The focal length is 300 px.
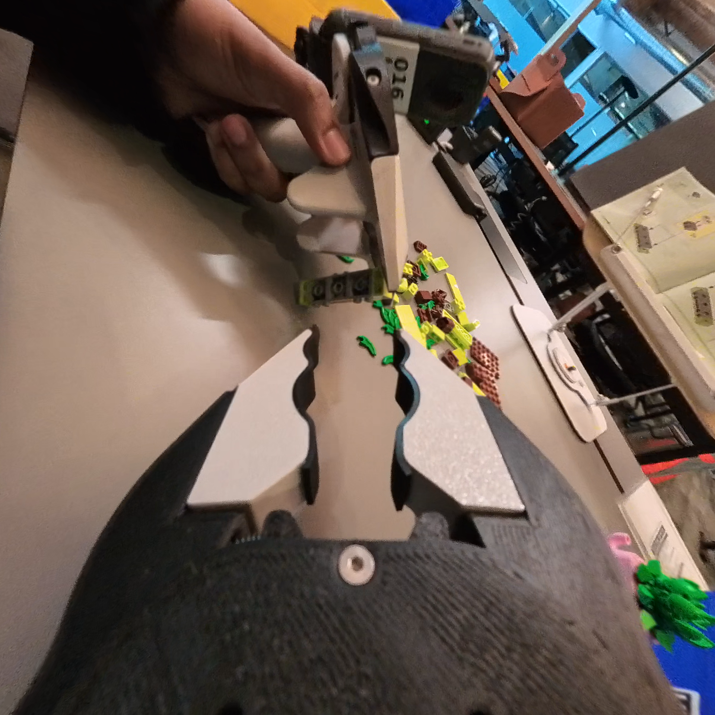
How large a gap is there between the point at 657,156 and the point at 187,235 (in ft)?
1.820

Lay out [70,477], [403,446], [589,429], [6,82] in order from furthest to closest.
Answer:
[589,429], [6,82], [70,477], [403,446]

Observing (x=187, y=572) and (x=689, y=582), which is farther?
(x=689, y=582)

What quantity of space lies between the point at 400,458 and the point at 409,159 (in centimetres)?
55.3

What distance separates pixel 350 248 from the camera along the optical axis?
0.189 m

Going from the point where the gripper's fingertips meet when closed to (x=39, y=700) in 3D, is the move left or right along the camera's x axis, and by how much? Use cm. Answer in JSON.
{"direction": "left", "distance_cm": 4.2}

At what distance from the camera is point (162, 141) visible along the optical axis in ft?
0.637

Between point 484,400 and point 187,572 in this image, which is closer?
point 187,572

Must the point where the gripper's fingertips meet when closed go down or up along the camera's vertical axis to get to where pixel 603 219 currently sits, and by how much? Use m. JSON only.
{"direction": "up", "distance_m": 0.163}

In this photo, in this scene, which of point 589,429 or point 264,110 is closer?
point 264,110

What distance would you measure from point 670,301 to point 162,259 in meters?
0.491

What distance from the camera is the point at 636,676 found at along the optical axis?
0.042 metres

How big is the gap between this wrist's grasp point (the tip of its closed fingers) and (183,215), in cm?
12.7

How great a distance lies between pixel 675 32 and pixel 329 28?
8126 mm

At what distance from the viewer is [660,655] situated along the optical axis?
0.239m

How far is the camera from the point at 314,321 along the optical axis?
0.205m

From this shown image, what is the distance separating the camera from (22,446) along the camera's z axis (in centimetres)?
9.9

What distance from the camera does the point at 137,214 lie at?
160mm

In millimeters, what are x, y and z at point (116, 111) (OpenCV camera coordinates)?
(-148, -150, 184)

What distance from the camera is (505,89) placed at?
1907 mm

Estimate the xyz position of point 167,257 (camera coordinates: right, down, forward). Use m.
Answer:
(-0.101, -0.054, 0.160)

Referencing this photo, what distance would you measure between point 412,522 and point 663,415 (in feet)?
15.110

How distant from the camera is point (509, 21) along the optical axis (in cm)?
493.1

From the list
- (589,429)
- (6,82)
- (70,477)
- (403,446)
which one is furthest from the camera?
(589,429)

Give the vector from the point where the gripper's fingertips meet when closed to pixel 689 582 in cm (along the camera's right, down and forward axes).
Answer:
(21.8, 16.3, 4.5)

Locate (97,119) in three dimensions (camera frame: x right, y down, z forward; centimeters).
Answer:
(-14.8, -13.6, 17.1)

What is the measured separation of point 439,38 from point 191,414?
261 mm
